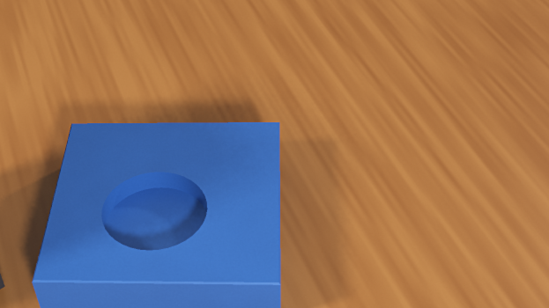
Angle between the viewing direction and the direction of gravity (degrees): 46
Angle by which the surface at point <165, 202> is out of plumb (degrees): 90
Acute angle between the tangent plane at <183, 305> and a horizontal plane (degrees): 90
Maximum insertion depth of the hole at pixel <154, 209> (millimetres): 8
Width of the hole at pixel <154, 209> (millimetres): 35
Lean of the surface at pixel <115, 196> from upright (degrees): 0
